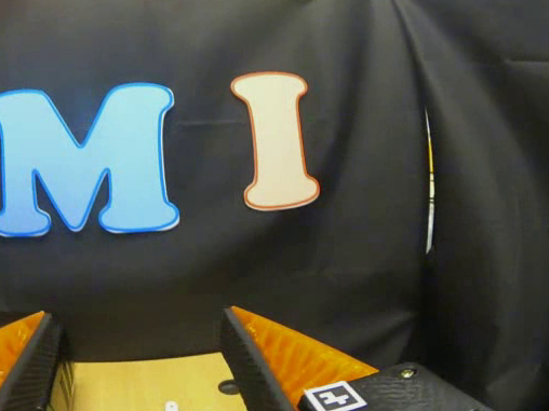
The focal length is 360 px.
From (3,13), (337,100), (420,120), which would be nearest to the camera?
(3,13)

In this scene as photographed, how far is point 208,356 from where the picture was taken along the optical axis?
654mm

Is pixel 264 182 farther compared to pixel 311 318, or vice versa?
pixel 311 318

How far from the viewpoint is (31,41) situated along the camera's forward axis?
438 mm

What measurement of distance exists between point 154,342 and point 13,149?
50.2cm

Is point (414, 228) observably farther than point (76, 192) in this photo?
Yes

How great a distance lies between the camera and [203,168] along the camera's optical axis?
615mm

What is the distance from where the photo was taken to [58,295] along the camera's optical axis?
20.54 inches

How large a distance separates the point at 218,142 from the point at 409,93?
1.763 ft

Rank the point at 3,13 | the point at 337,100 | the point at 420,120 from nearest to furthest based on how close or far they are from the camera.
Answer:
the point at 3,13
the point at 337,100
the point at 420,120

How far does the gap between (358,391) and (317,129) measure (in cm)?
67.1

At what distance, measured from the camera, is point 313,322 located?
0.76 meters

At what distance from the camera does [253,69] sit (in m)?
0.64

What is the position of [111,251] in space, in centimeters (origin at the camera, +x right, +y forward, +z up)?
(-27.9, 55.7, -9.8)

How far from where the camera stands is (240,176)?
649 mm

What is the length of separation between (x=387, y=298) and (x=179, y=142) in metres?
0.67

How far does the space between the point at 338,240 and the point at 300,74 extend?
1.311 feet

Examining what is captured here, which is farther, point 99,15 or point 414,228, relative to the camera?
point 414,228

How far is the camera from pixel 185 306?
2.075 feet

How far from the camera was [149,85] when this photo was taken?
1.814ft

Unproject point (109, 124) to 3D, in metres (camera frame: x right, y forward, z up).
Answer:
(-0.276, 0.528, 0.159)

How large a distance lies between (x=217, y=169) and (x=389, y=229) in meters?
0.46

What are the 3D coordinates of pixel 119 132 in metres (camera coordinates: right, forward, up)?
(-0.261, 0.537, 0.144)
